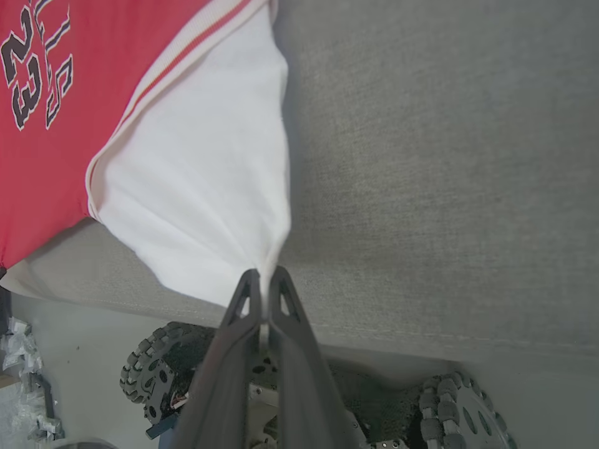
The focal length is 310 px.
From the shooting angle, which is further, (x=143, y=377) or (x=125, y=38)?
(x=143, y=377)

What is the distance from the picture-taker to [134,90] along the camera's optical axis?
146mm

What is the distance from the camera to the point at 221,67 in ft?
0.39

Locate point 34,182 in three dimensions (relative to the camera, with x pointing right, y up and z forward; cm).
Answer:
(-23.0, 3.7, 23.7)

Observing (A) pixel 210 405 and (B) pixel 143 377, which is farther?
(B) pixel 143 377

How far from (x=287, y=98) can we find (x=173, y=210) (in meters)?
0.07

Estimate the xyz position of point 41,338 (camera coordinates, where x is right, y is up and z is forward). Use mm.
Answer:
(-1226, -547, 1301)

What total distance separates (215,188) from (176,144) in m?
0.03

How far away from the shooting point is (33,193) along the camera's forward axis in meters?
0.24

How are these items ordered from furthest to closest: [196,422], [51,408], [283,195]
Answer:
1. [51,408]
2. [283,195]
3. [196,422]

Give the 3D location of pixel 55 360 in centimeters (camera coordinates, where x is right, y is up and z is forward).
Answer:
(-108.3, -61.0, 122.6)

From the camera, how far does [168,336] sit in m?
0.54

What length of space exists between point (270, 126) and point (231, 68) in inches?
1.17

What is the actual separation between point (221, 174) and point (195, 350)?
53.6 centimetres

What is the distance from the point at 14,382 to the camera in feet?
4.49

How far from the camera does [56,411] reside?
128.3 centimetres

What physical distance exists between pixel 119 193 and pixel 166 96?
2.41 inches

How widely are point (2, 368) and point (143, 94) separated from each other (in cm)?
216.6

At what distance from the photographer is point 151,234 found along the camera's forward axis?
0.502ft

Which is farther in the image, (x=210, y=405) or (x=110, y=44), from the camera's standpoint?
(x=110, y=44)

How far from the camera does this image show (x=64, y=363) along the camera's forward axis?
1.18 meters

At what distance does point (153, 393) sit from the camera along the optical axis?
530 millimetres

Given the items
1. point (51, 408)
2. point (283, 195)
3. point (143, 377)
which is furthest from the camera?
point (51, 408)
